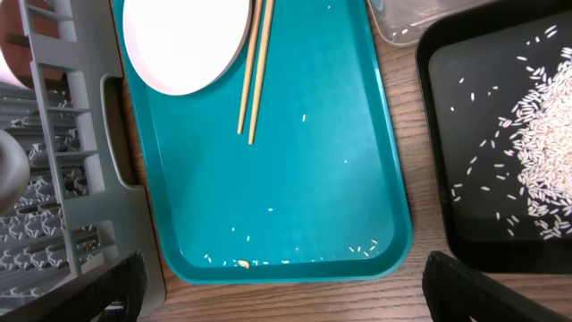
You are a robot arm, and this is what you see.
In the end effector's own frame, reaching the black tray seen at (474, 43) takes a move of 15.2 cm right, 6.0 cm up and 17.8 cm forward.
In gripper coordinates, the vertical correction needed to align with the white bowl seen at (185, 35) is 6.3 cm up.
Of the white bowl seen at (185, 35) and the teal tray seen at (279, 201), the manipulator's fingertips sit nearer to the teal tray.
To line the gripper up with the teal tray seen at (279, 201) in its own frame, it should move 0.6 cm left and 10.0 cm down.
